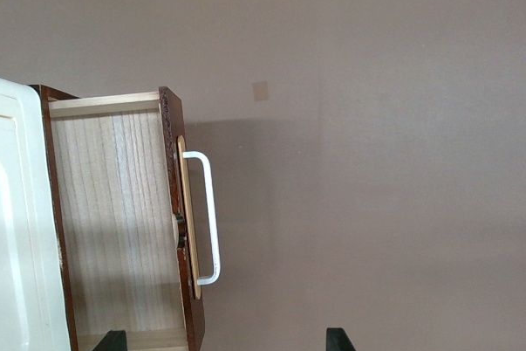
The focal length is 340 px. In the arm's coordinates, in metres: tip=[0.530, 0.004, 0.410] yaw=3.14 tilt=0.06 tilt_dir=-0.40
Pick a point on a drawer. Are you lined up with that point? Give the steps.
Drawer: at (115, 222)
Spot straight below the gripper: (254, 207)
Offset right in the image ≈ -0.172 m
Offset up in the image ≈ 0.002 m
Image right, in the arm's axes = (cos(yaw), sin(yaw)) = (cos(3.14), sin(3.14)) = (-1.000, 0.002)
Image up, in the arm's axes = (-sin(yaw), cos(yaw)) = (-0.002, -1.000)
Move = offset right × image right + offset up × image up = -0.172 × (-1.000, 0.002) + 0.002 × (-0.002, -1.000) = (0.172, -0.002) m
New position = tip + move = (0.530, 0.004) + (0.172, -0.002) = (0.702, 0.002) m
Length of the move = √(0.172² + (-0.002)²) = 0.172 m
Lined up (within 0.02 m)? 0.172 ≥ 0.02, so no
